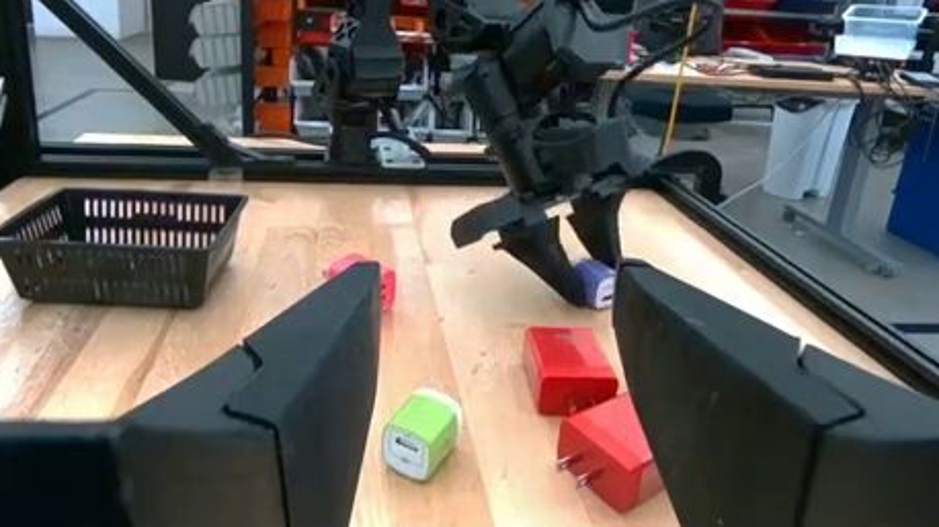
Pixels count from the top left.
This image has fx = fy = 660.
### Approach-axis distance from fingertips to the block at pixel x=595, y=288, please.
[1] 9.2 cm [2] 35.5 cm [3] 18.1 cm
[2]

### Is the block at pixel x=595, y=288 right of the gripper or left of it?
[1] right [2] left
[1]

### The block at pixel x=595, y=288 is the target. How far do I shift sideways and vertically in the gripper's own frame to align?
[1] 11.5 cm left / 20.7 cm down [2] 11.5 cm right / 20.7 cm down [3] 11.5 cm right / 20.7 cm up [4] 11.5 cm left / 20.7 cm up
[2]

